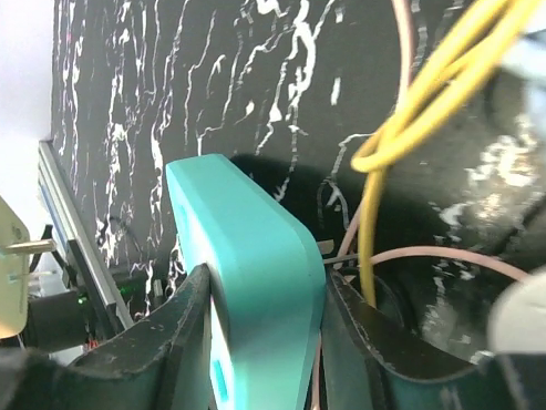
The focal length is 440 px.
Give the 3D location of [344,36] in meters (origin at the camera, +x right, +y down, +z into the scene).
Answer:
(0.027, -0.064, 0.165)

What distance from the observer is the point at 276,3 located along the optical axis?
0.195 m

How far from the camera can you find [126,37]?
33.9cm

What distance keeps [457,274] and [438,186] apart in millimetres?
29

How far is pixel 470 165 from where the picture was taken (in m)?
0.131

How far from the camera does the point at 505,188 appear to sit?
0.123 metres

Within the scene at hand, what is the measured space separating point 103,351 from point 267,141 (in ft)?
0.484

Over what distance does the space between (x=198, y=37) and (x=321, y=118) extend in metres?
0.113

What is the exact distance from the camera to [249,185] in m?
0.169

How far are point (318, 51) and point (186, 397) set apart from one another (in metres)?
0.142

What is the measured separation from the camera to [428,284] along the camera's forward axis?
147mm

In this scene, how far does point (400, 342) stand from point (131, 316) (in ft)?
1.200

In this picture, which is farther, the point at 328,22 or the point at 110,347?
the point at 328,22

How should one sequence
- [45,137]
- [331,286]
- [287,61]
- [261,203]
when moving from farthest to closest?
[45,137]
[287,61]
[261,203]
[331,286]

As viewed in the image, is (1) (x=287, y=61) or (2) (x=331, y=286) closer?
(2) (x=331, y=286)

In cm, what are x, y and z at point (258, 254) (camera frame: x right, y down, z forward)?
(-0.4, 1.4, 12.4)

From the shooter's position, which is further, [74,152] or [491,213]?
[74,152]

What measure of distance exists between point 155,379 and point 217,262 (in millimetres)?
62

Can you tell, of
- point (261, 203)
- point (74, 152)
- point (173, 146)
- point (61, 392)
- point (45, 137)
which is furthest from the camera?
point (45, 137)

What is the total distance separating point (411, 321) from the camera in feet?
0.501

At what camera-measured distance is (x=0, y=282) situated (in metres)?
0.177

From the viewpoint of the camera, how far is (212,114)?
0.249 metres

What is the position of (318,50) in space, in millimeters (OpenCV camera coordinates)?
(18, -63, 177)
